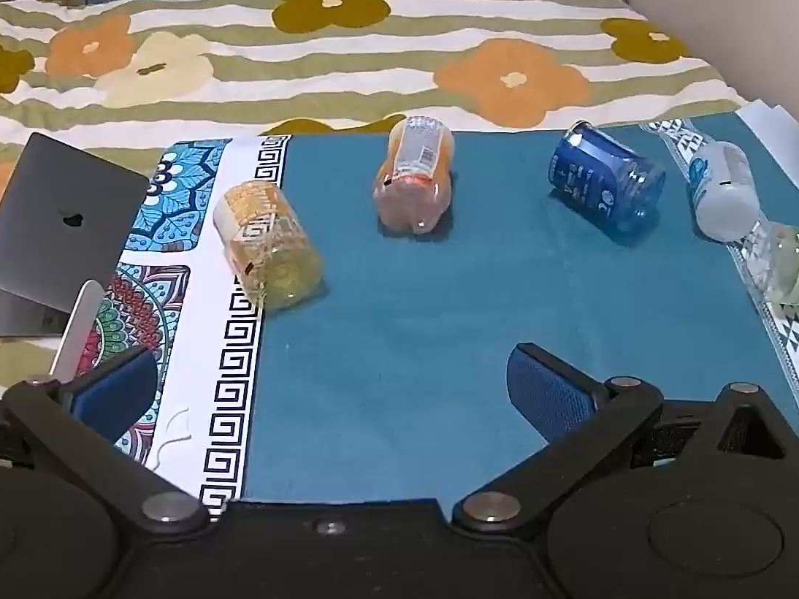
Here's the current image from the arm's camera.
### When the grey laptop is pulled away from the yellow cup at <269, 250>, which side of the grey laptop goes first, left or right?
left

### Suppose I mirror this picture across its horizontal axis. Would the grey laptop then appear on the left or right?
left

### Suppose something hits the orange cup at <415, 174> on the side opposite the yellow cup at <269, 250>. Does the orange cup at <415, 174> move right or left in the image?
left

